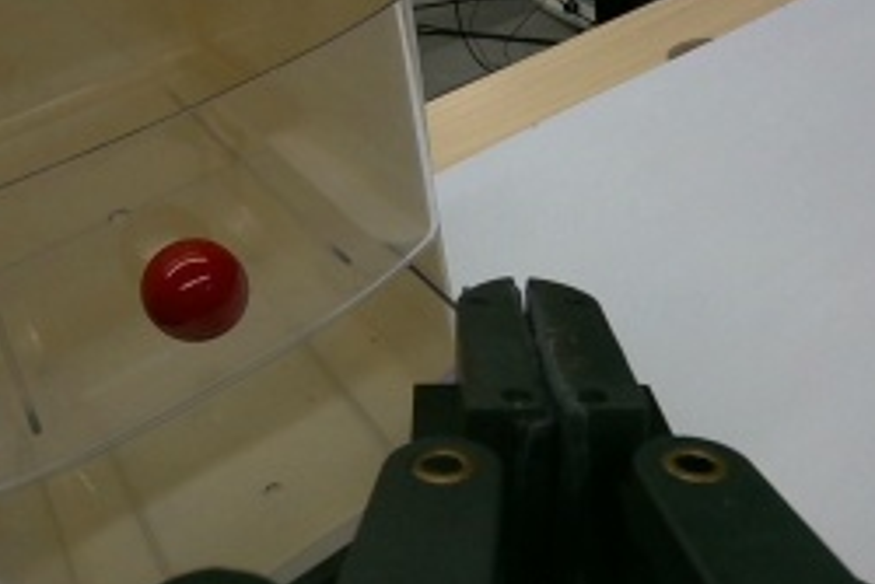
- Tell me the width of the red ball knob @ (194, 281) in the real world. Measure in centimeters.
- Around 1.7 cm
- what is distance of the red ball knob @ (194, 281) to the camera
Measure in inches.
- Around 4.9 in
